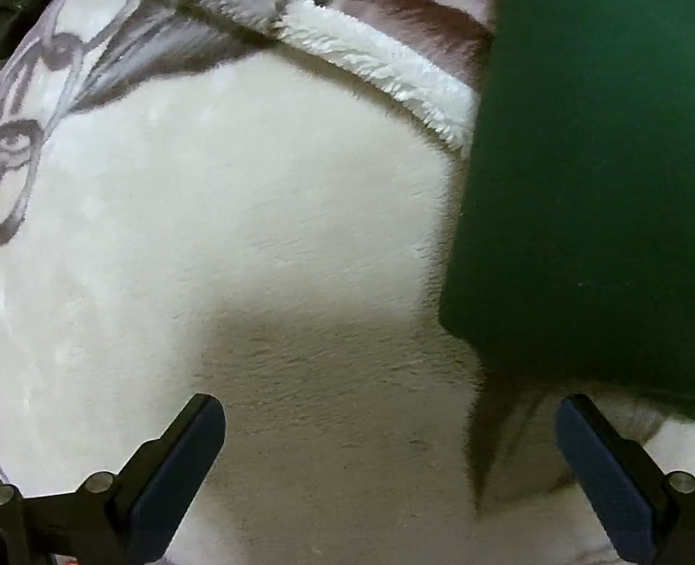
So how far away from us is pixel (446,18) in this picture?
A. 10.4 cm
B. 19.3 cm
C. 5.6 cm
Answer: B. 19.3 cm
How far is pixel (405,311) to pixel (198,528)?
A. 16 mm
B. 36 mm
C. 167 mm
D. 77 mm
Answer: C. 167 mm
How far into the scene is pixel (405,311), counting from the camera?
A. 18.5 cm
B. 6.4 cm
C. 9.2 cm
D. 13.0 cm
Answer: A. 18.5 cm
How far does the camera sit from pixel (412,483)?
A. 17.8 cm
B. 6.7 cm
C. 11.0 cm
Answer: A. 17.8 cm
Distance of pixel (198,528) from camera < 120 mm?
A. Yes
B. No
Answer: B. No
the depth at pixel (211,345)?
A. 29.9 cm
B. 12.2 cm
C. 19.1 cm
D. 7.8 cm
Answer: C. 19.1 cm
